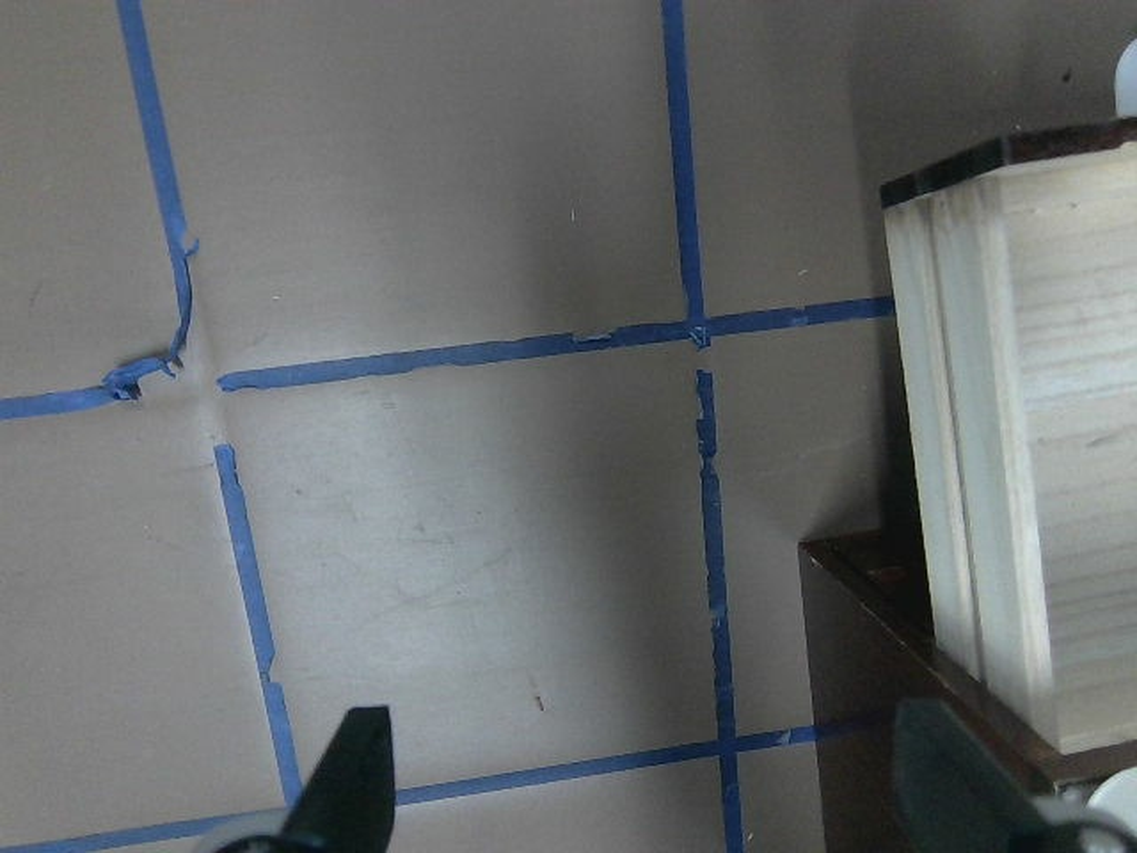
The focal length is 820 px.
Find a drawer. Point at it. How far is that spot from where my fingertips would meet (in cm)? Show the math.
Where the fingertips would meet: pixel (637, 725), depth ~ 16.0 cm
Drawer: pixel (1013, 445), depth ~ 26.9 cm
Forward = object depth - fingertip depth = 26.9 - 16.0 = 10.9 cm
Right of the fingertips ~ 13.1 cm
Down from the fingertips ~ -5.2 cm
Total distance = sqrt(forward**2 + right**2 + down**2) = sqrt(10.9**2 + 13.1**2 + (-5.2)**2) = 17.8 cm
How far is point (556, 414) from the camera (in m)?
0.42
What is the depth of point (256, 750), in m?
0.44
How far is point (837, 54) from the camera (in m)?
0.39
